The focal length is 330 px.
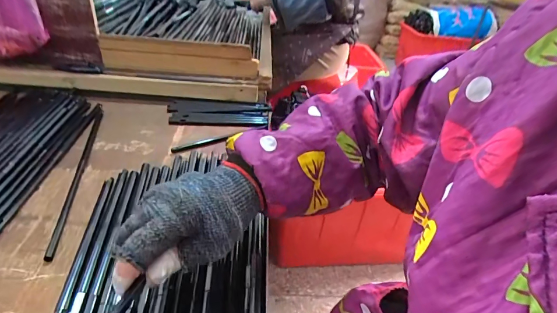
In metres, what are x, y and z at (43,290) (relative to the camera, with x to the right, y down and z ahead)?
(-0.236, 0.134, 0.329)

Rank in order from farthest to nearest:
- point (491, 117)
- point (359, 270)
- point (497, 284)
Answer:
point (359, 270), point (491, 117), point (497, 284)

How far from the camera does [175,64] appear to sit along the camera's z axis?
2.293 feet

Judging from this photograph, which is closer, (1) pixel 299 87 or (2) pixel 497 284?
(2) pixel 497 284

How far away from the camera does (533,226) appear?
0.482 feet

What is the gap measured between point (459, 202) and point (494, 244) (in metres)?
0.028

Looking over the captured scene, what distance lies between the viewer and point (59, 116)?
54.8 centimetres

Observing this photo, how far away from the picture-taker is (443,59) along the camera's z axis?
304mm

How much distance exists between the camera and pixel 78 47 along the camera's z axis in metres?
0.682

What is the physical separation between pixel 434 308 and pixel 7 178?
52.0 cm

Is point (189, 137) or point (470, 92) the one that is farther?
point (189, 137)

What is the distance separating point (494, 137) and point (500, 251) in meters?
0.065

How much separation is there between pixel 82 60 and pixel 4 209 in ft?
1.339

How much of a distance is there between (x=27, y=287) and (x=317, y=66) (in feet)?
3.763

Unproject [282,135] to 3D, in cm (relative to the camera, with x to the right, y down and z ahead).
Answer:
(0.4, -2.0, 31.1)

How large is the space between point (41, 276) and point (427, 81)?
0.432m

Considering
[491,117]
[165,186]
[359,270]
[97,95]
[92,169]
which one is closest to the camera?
[491,117]

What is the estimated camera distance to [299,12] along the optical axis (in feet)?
3.688

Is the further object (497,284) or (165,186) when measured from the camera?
(165,186)

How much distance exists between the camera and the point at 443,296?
195 millimetres

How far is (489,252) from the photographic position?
0.608ft

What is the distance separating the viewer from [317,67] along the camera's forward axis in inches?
50.87

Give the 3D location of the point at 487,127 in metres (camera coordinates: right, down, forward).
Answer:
(0.132, -0.019, 0.207)
